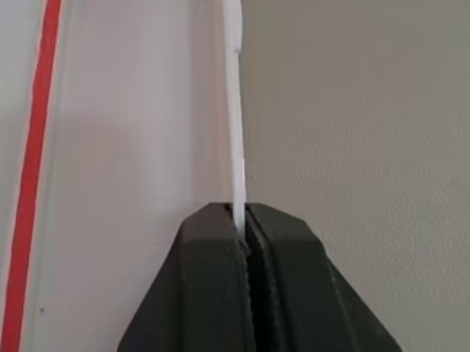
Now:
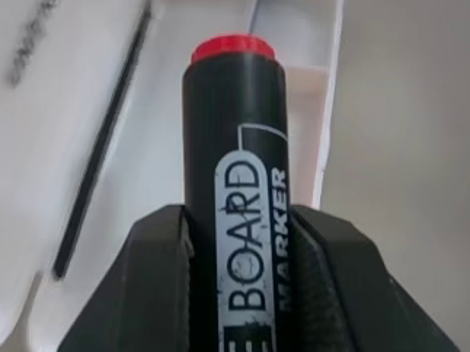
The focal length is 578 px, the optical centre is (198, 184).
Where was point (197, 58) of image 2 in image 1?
moved
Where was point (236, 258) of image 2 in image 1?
moved
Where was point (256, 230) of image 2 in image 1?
moved
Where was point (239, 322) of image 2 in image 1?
moved
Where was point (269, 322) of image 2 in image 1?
moved
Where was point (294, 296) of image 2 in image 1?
on the gripper
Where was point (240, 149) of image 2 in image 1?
moved
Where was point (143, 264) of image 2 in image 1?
on the gripper
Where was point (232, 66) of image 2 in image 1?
moved
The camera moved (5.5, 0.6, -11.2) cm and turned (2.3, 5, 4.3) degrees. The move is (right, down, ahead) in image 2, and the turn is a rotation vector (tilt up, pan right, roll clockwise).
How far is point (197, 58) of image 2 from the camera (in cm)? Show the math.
In image 1: it moved, so can't triangulate
Depth by eye ≈ 10.5 cm
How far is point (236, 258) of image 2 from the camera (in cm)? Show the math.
In image 1: it moved, so can't triangulate
Depth by eye ≈ 8.4 cm
